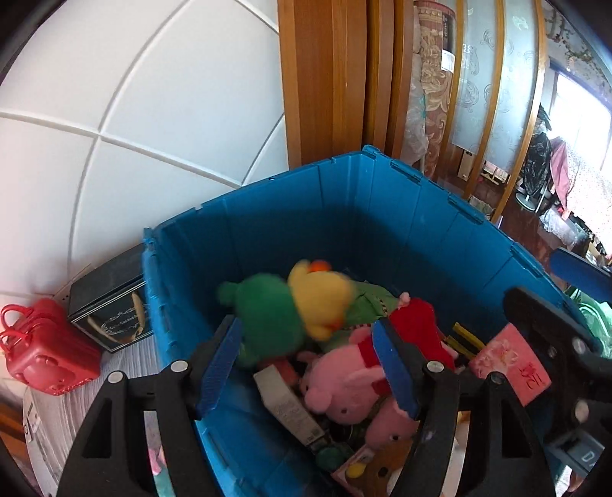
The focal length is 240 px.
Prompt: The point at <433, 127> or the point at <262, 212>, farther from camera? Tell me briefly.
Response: Probably the point at <433, 127>.

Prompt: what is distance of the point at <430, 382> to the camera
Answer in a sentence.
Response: The point at <430, 382> sits about 2.6 inches away.

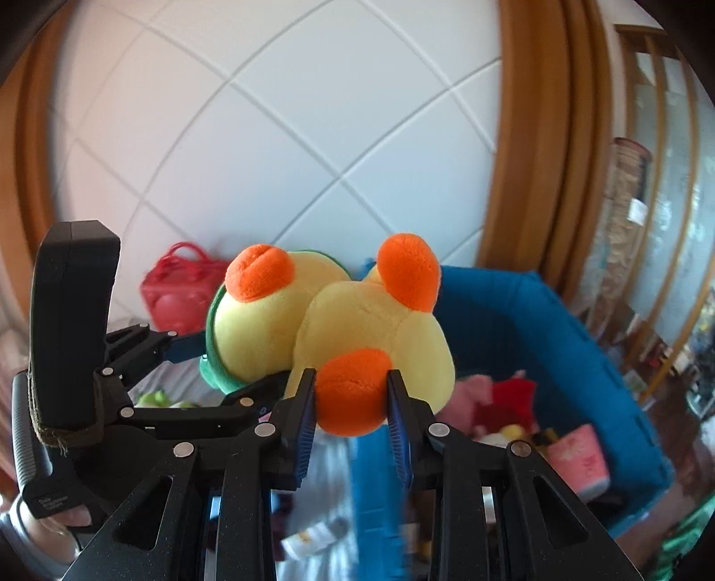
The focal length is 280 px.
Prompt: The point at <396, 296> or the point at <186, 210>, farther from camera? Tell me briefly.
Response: Probably the point at <186, 210>.

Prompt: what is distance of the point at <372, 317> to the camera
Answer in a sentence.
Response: The point at <372, 317> sits about 5.2 inches away.

